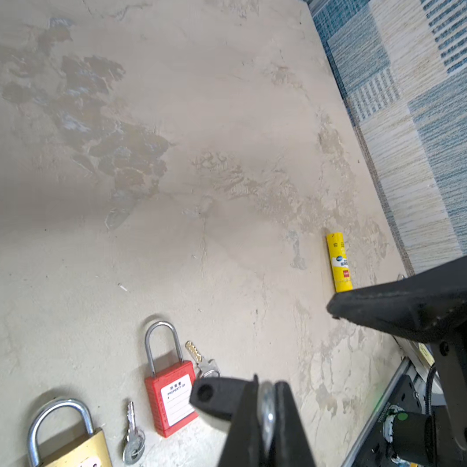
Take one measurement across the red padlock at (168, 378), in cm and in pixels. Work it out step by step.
Physical size ≈ 4.2 cm
Opposite edges: (144, 380), (194, 377)
Apparent size = √((194 − 144)² + (380 − 377)²) = 50 px
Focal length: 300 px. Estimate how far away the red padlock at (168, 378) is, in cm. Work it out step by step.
Distance = focal length × physical size ÷ apparent size = 300 × 4.2 ÷ 50 = 25.2 cm
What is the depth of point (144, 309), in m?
0.278
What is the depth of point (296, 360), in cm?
38.3
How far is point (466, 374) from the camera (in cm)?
15.3
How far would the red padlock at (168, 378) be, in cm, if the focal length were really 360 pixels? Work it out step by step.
Distance = focal length × physical size ÷ apparent size = 360 × 4.2 ÷ 50 = 30.2 cm
